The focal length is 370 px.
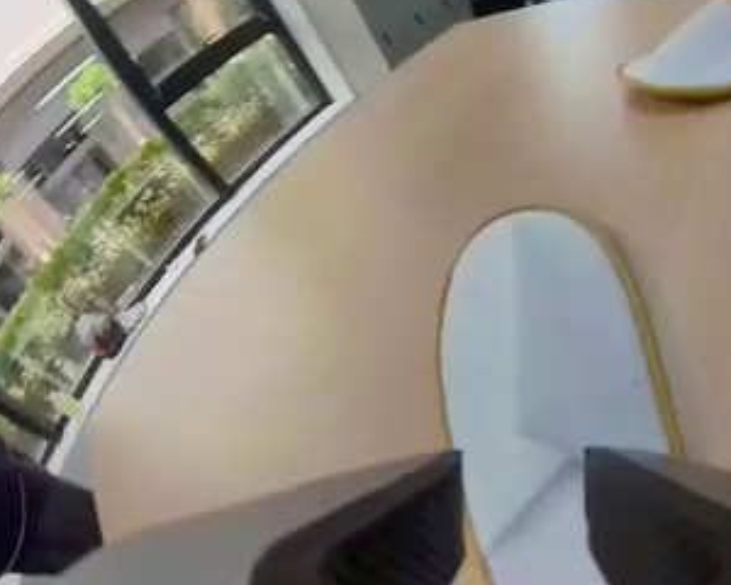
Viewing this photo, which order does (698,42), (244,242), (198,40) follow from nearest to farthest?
(698,42) → (244,242) → (198,40)

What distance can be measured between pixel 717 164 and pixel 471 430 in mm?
223

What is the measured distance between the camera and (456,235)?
0.26m

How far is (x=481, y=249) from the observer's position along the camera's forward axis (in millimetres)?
210

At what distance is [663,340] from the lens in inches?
4.98

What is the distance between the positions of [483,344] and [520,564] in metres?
0.10

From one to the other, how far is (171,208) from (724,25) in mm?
2445

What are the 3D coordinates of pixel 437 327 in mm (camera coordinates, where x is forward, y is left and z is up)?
(219, -42, -22)

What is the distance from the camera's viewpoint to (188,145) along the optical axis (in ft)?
6.74

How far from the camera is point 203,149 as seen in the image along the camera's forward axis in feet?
7.06

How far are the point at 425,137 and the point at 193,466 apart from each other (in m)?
0.38

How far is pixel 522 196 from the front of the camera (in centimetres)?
24.1

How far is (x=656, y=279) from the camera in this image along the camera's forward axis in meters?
0.14

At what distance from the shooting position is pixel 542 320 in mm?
157

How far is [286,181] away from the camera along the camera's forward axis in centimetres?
55.3

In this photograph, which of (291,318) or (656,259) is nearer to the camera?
(656,259)

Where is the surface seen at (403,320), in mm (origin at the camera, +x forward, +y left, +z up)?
(240, -24, -18)

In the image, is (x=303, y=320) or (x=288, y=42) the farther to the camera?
(x=288, y=42)

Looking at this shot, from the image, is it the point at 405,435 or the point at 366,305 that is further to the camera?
the point at 366,305

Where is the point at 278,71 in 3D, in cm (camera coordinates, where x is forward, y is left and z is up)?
(227.0, 63.8, 139.4)

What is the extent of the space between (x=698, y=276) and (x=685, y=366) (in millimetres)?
52

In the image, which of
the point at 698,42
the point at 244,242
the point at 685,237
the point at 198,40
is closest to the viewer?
the point at 685,237

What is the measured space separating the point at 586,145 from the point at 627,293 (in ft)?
0.51
